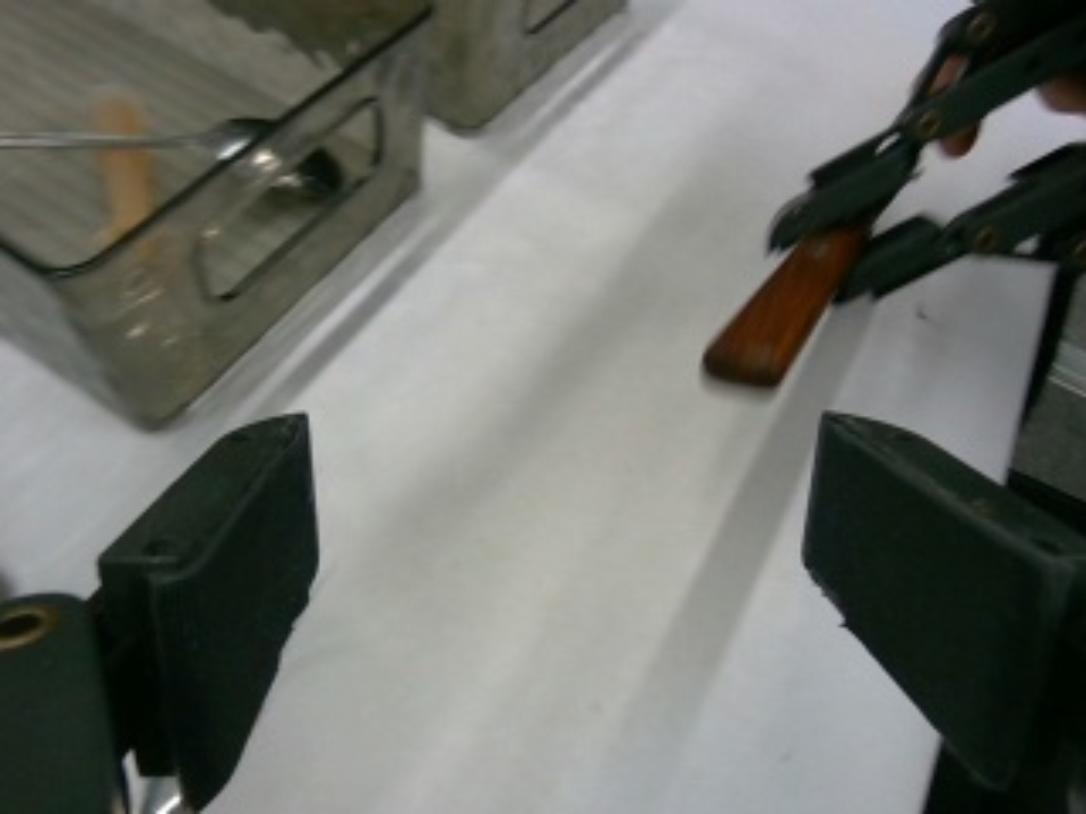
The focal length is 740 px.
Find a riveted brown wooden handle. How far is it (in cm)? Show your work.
Location: (802, 273)
Edges: (767, 283), (813, 323)
Size in pixels = √((813 - 767)² + (323 - 283)²) = 61 px
Actual size ≈ 1.7 cm
Depth = focal length · actual size / size in pixels = 740 · 1.7 / 61 = 20.6 cm
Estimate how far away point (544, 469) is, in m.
0.24
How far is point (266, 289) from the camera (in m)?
0.24
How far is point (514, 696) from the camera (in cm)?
20.4
